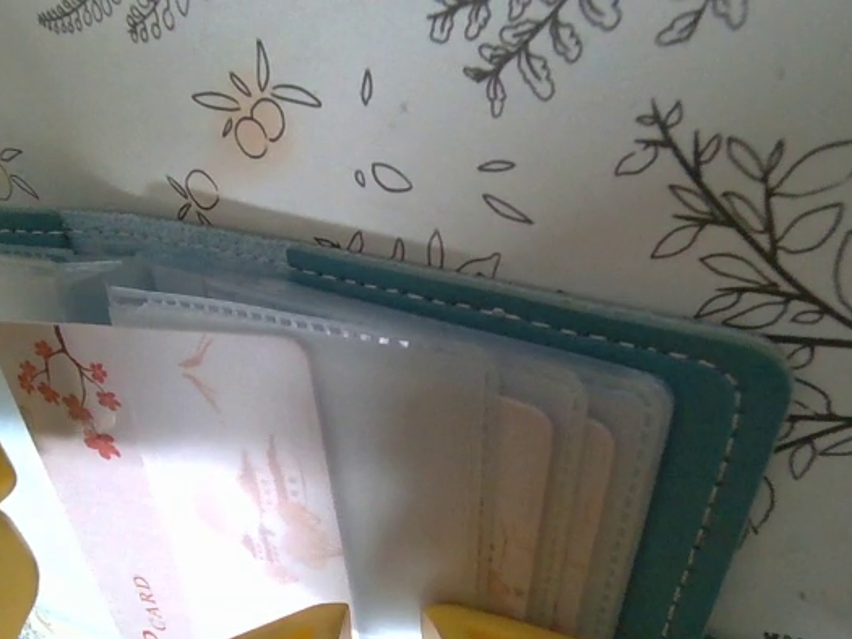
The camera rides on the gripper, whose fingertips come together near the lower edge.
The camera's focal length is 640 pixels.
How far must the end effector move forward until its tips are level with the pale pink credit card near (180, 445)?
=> 1.0 centimetres
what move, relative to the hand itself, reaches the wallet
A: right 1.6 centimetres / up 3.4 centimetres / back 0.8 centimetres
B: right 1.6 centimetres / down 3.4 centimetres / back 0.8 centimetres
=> A
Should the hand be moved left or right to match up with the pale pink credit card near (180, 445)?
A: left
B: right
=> A
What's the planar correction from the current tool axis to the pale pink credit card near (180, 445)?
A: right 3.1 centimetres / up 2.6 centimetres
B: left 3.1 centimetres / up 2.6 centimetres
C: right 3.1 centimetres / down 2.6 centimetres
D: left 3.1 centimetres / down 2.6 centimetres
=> B
